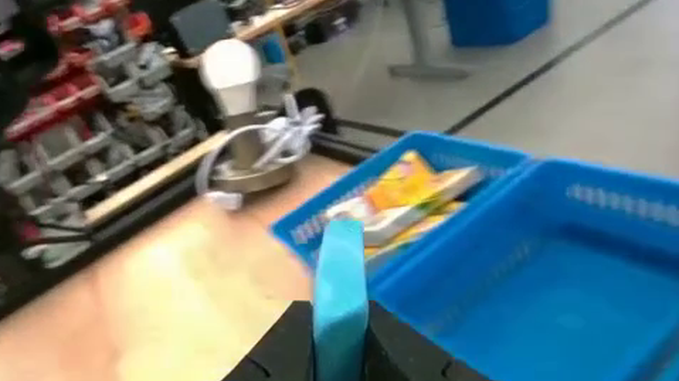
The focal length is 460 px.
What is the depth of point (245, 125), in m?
0.497
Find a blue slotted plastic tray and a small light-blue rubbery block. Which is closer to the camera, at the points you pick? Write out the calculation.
Blue slotted plastic tray: pixel (547, 289), depth ~ 27.0 cm
Small light-blue rubbery block: pixel (339, 286), depth ~ 9.3 cm
Comparison: 9.3 < 27.0
Closer to the camera: small light-blue rubbery block
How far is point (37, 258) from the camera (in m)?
0.540
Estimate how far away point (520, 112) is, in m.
2.124
